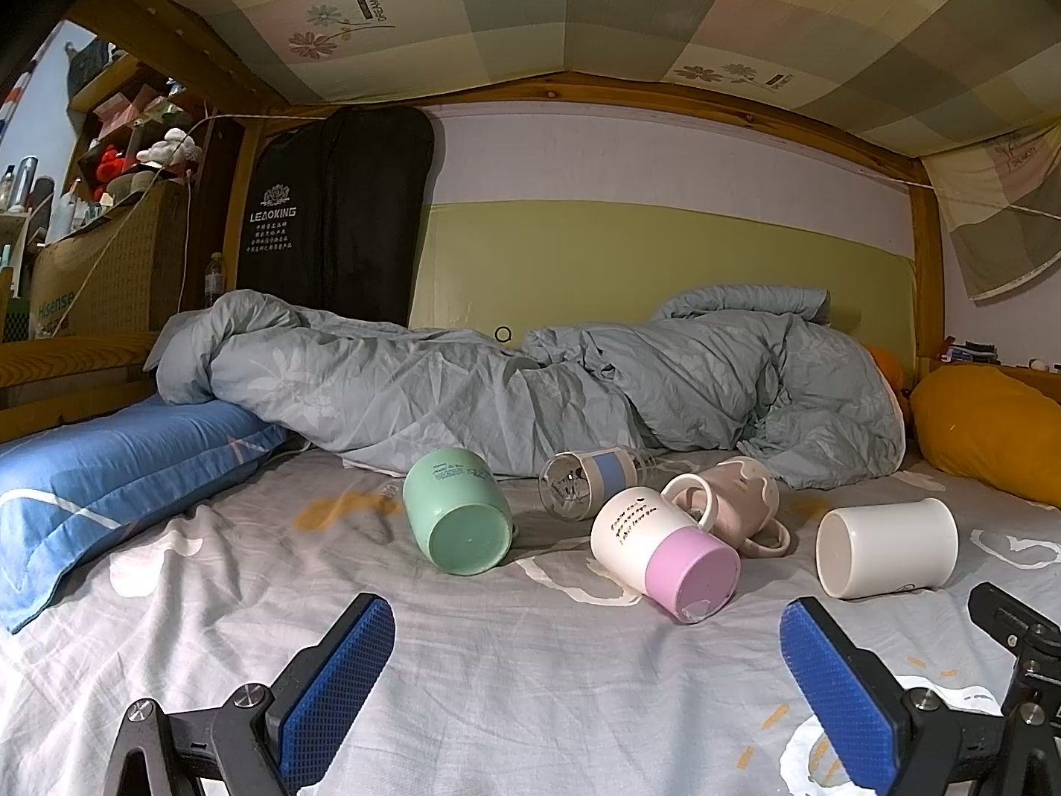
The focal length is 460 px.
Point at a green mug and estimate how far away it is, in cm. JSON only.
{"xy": [456, 503], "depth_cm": 34.5}
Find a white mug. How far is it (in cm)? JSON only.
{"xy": [662, 551], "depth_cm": 31.6}
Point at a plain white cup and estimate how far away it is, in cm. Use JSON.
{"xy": [890, 547], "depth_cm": 29.3}
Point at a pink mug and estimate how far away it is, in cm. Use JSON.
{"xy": [744, 487], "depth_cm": 40.7}
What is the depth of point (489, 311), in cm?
102.5
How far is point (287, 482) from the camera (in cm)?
54.4
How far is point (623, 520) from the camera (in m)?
0.354
